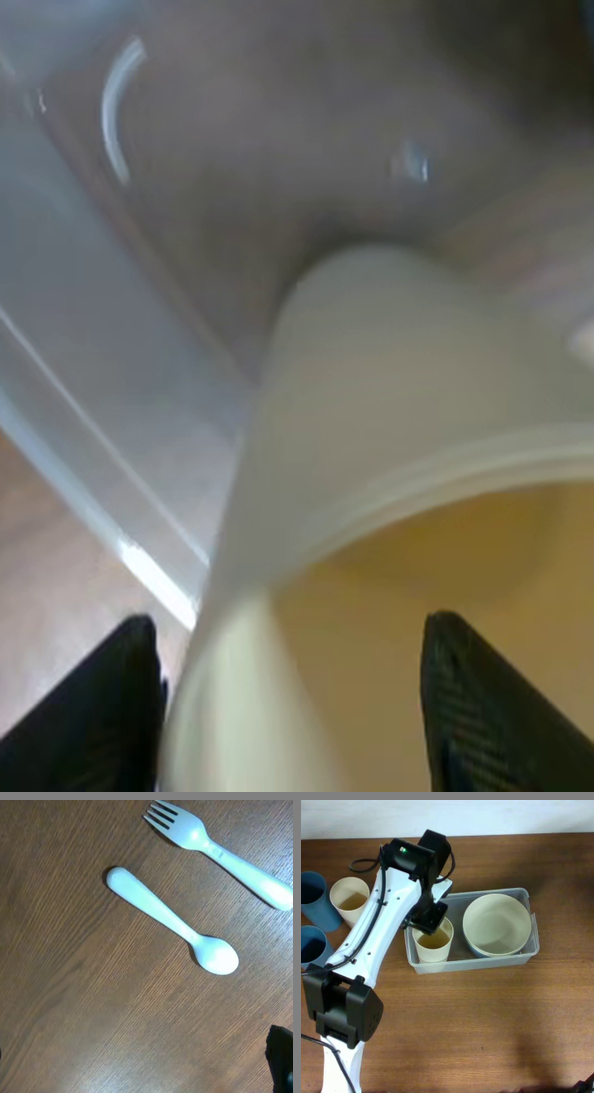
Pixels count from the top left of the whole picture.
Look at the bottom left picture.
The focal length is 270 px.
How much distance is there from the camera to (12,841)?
0.224 meters

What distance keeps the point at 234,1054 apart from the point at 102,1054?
0.514 feet

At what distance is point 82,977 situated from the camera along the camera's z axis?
27.4 cm

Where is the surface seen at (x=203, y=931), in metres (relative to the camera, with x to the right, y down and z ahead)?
(0.055, -0.015, 0.265)

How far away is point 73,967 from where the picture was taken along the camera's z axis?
269mm

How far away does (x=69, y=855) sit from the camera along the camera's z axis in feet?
0.759

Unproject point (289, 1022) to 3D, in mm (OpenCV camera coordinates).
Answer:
(161, 86, 310)

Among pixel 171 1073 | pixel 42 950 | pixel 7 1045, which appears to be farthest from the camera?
pixel 171 1073

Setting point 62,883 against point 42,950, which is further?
point 42,950

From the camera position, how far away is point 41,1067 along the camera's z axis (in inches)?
12.30

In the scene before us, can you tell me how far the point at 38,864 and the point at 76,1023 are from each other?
17.4 cm

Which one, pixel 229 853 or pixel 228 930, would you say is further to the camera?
pixel 228 930

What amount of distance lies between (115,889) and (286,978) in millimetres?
202

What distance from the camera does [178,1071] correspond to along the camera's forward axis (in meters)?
0.326

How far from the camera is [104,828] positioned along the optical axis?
226mm

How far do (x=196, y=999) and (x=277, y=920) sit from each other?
4.47 inches

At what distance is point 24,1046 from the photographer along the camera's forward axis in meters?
0.300
